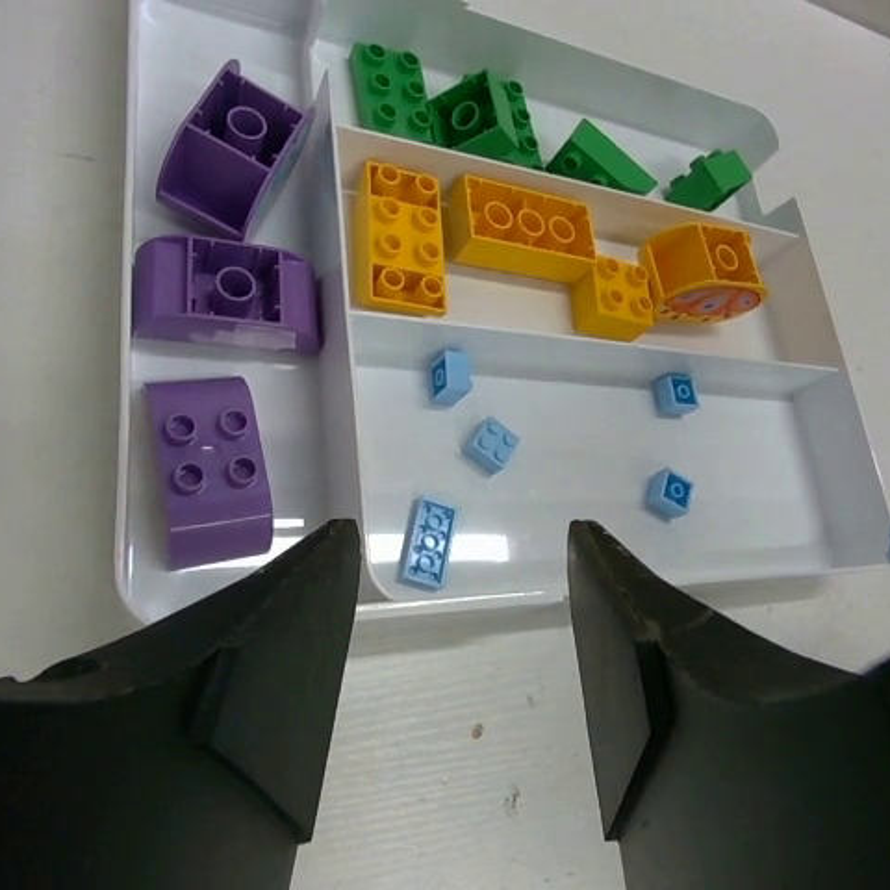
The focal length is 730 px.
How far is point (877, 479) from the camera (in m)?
0.351
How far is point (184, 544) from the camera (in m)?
0.217
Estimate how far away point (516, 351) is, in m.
0.291
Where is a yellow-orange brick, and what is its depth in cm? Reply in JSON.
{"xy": [395, 217], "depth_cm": 27.8}
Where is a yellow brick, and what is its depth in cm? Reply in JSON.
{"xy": [510, 230], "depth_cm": 31.2}
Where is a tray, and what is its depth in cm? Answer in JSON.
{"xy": [775, 453], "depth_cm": 37.2}
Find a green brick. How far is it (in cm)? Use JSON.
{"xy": [388, 75], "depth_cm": 31.3}
